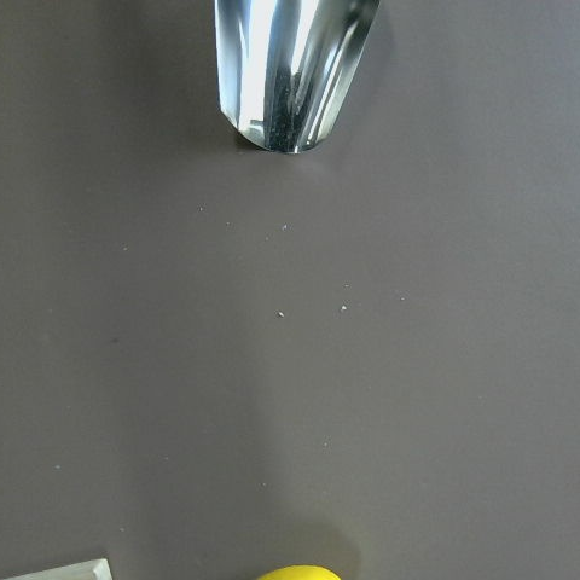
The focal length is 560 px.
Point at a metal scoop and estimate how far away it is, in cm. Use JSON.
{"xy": [288, 53], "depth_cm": 32.8}
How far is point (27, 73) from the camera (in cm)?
34.9
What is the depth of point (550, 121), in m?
0.350
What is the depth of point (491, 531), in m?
0.355
